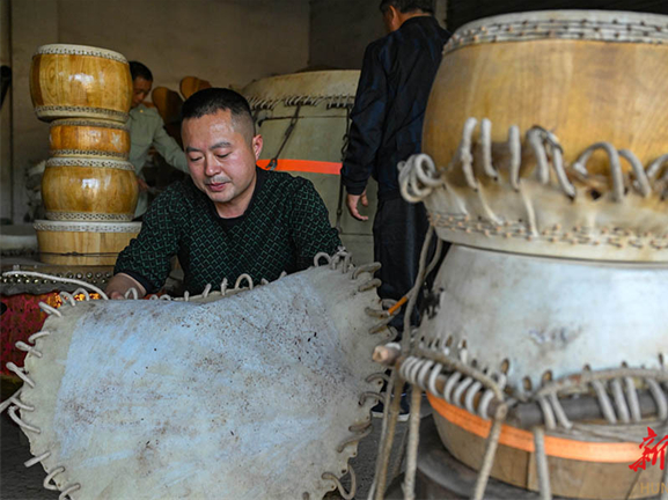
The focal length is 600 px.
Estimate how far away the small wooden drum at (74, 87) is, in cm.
219.1
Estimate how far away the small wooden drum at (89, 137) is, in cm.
225.8
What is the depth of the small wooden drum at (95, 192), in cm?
225.4
